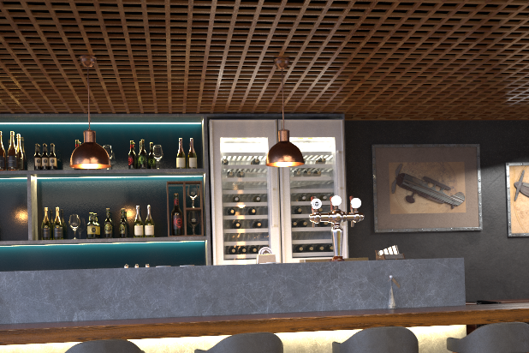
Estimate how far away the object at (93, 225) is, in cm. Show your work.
Endpoints: (91, 212), (93, 238)
Actual span ~ 22.2 cm
Span in the image = sqrt((93 - 91)**2 + (238 - 212)**2) = 26 px
Focal length ~ 760 px
Distance from the camera = focal length * actual span / span in the image = 760 * 22.2 / 26 = 648.9 cm
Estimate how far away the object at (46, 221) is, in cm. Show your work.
Endpoints: (46, 206), (47, 239)
Actual span ~ 27.8 cm
Span in the image = sqrt((47 - 46)**2 + (239 - 206)**2) = 33 px
Distance from the camera = focal length * actual span / span in the image = 760 * 27.8 / 33 = 640.2 cm
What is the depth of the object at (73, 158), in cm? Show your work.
Endpoints: (76, 138), (75, 168)
Actual span ~ 25.3 cm
Span in the image = sqrt((76 - 75)**2 + (168 - 138)**2) = 30 px
Distance from the camera = focal length * actual span / span in the image = 760 * 25.3 / 30 = 640.9 cm
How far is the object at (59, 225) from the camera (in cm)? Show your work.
Endpoints: (58, 207), (58, 239)
Actual span ~ 27.3 cm
Span in the image = 239 - 207 = 32 px
Distance from the camera = focal length * actual span / span in the image = 760 * 27.3 / 32 = 648.4 cm
